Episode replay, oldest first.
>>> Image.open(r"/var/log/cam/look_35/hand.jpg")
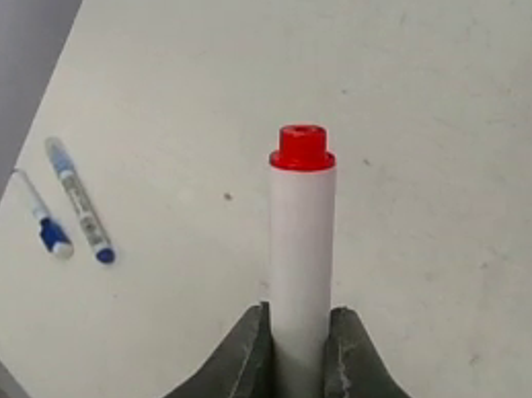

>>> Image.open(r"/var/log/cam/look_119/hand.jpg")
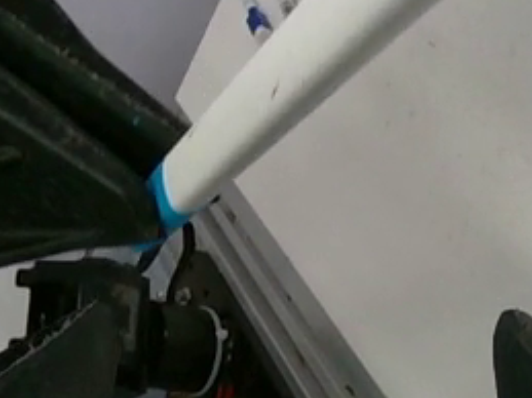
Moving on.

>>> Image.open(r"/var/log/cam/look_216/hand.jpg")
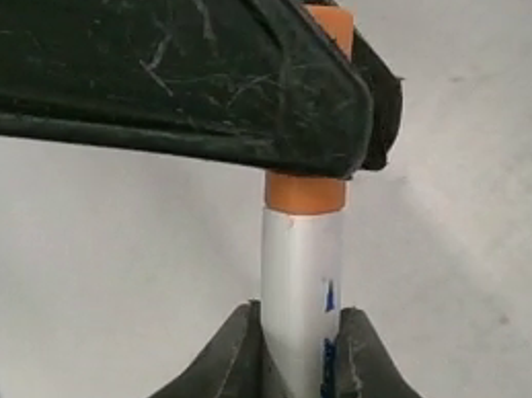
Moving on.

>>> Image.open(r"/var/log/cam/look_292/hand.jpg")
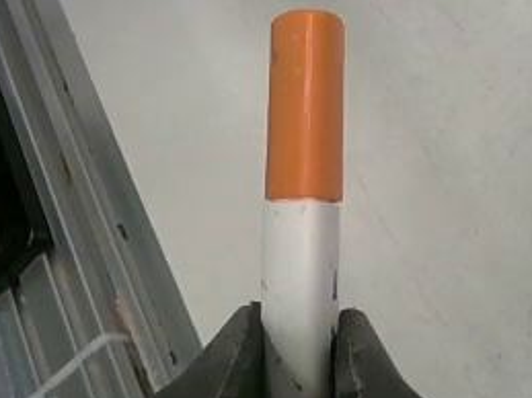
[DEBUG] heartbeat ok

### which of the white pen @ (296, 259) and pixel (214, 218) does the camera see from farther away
Pixel (214, 218)

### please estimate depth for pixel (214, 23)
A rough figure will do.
Around 14in

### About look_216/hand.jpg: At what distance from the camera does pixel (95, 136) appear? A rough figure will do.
Around 5in

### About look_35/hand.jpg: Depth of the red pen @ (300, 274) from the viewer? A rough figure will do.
Around 5in

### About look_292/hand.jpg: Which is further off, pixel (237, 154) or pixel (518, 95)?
Pixel (237, 154)

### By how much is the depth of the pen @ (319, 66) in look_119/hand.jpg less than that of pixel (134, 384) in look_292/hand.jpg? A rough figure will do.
9in

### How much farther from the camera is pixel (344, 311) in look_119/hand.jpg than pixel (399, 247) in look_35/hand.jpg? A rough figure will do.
3in

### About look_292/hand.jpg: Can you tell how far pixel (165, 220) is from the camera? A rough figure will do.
Around 14in

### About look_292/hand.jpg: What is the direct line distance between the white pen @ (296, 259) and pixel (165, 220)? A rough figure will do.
Around 9in

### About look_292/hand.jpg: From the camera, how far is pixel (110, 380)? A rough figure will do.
Around 14in

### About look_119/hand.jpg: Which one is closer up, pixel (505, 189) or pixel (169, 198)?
Pixel (169, 198)

